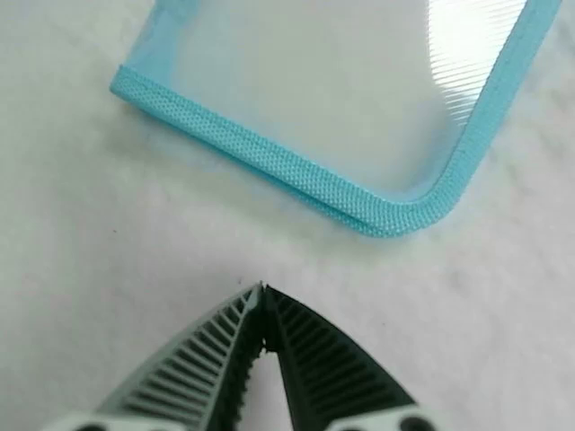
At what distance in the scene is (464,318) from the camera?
0.134m

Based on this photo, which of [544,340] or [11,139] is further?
[11,139]

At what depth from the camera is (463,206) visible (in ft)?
0.466

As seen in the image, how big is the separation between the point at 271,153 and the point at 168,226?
0.049 metres

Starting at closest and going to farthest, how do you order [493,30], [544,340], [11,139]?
[544,340] < [493,30] < [11,139]

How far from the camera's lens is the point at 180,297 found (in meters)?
0.152

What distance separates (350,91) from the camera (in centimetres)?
15.6

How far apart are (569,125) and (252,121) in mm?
113

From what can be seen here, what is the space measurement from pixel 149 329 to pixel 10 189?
0.288 feet

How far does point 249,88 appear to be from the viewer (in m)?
0.163

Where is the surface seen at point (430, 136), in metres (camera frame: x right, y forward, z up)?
(0.052, 0.148, 0.029)

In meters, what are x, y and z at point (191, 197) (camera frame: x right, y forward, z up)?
(-0.038, 0.158, 0.007)

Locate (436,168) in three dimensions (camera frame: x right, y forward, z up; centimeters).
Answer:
(5.3, 14.5, 1.7)

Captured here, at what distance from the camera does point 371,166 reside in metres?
0.149

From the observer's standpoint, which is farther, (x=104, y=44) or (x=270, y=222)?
(x=104, y=44)

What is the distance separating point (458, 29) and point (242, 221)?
10.9 centimetres

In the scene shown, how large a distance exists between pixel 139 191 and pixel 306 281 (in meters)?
0.076

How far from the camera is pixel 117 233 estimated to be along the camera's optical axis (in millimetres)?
160

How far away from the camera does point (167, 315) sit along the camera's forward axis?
15.1 centimetres

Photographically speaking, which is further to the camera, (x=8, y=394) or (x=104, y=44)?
(x=104, y=44)

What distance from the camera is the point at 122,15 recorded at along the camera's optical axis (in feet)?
0.595

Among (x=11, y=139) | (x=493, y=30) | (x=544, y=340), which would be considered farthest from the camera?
(x=11, y=139)

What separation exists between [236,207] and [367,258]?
52 millimetres
